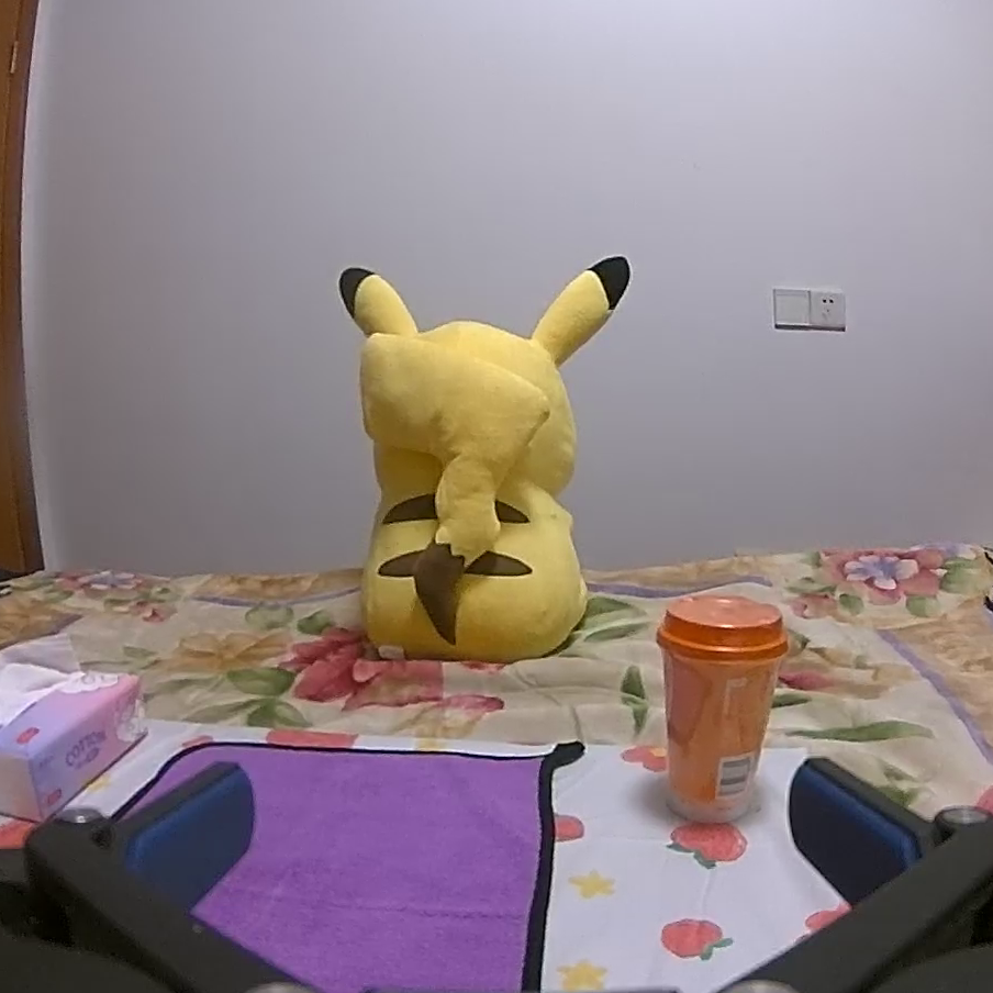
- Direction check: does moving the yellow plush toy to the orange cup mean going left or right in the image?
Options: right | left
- right
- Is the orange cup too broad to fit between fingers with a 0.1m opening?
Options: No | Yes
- No
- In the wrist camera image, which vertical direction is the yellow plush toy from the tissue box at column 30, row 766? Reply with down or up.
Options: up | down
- up
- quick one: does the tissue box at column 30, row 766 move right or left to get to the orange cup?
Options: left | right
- right
